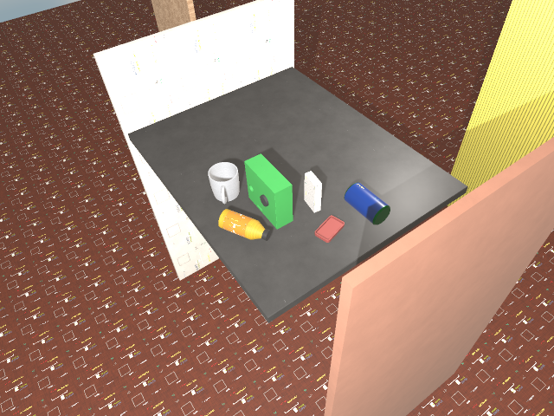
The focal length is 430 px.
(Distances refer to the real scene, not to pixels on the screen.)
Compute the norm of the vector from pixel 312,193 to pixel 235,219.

225 mm

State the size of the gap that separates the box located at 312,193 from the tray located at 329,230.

39 mm

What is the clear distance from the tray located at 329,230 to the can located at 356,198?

52 mm

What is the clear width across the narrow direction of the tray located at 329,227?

44 mm

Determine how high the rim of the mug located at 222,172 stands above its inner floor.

76 mm

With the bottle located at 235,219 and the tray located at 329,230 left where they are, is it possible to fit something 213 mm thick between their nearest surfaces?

no

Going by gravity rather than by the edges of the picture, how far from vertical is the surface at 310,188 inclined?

1 degree

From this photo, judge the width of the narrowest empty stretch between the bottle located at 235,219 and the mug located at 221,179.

31 mm

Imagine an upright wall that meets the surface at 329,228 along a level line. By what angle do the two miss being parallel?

89 degrees

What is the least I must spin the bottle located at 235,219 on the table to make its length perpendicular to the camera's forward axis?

28 degrees

